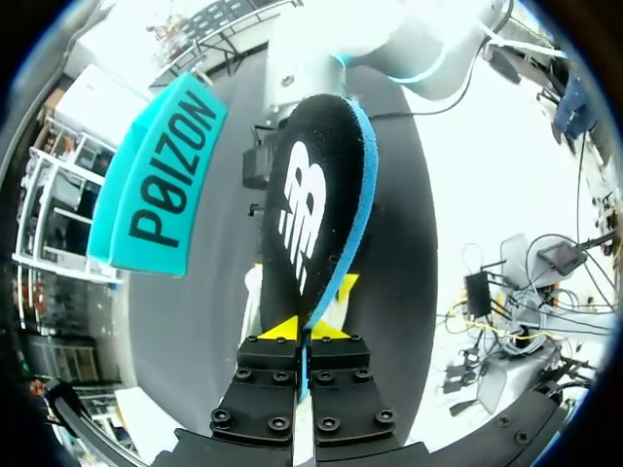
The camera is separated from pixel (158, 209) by 274 mm.
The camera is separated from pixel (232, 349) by 268 mm.
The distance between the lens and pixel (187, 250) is 339 mm.
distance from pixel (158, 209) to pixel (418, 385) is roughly 461 mm
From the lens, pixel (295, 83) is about 161 mm away.
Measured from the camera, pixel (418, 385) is 180 mm away.
